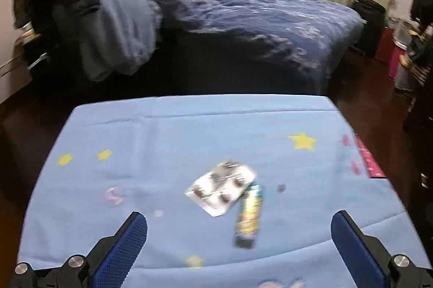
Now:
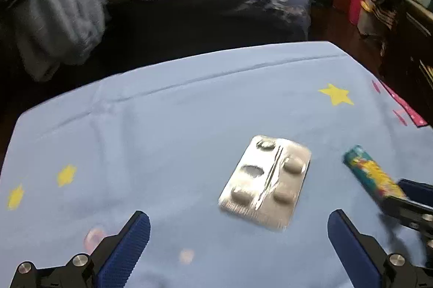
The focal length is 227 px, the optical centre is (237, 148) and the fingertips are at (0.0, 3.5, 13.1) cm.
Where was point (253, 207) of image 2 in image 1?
[204, 199]
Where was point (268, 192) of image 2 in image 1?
[217, 193]
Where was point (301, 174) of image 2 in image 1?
[242, 187]
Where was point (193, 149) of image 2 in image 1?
[184, 158]
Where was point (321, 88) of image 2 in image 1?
[292, 135]
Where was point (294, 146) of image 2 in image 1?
[247, 170]
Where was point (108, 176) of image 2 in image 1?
[130, 161]
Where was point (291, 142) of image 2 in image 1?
[247, 167]
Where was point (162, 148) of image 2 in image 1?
[167, 153]
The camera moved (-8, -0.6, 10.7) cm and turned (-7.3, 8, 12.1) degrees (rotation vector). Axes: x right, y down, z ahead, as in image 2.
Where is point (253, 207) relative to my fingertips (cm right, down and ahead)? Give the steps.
In image 1: (204, 199)
Lens distortion: small
Corrected for the turn = (204, 199) rotated by (7.3, -8, -12.1) degrees = (181, 180)
Disparity in x = 181 - 253 = -72 px
Pixels from centre = 181 - 237 = -56 px
Depth = (focal length * move right - pixels from centre * move ahead) / disparity = (227 * (-8) - (-56) * 10.7) / (-72) = (-1816 - (-599.2)) / (-72) = -1216.8 / (-72) = 16.9 cm
Right of the camera = (x - centre x) * depth / focal length = (253 - 237) * 16.9 / 227 = 1.2 cm
Down from the camera = (y - centre y) * depth / focal length = (207 - 148) * 16.9 / 227 = 4.4 cm
From the fingertips = (right, down, depth) - fingertips = (1.2, 4.4, 16.9) - (0.0, 3.5, 13.1) = (1.2, 0.9, 3.8) cm
If I closed now, would that point be between the fingertips? no
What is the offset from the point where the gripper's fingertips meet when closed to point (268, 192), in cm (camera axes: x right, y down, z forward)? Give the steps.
In image 1: (217, 193)
Lens distortion: small
Corrected for the turn = (217, 193) rotated by (7.3, -8, -12.1) degrees = (192, 171)
Disparity in x = 192 - 268 = -76 px
Pixels from centre = 192 - 237 = -45 px
Depth = (focal length * move right - pixels from centre * move ahead) / disparity = (227 * (-8) - (-45) * 10.7) / (-76) = (-1816 - (-481.5)) / (-76) = -1334.5 / (-76) = 17.6 cm
Right of the camera = (x - centre x) * depth / focal length = (268 - 237) * 17.6 / 227 = 2.4 cm
Down from the camera = (y - centre y) * depth / focal length = (192 - 148) * 17.6 / 227 = 3.4 cm
From the fingertips = (right, down, depth) - fingertips = (2.4, 3.4, 17.6) - (0.0, 3.5, 13.1) = (2.4, -0.1, 4.5) cm
If I closed now, would that point be between the fingertips? no
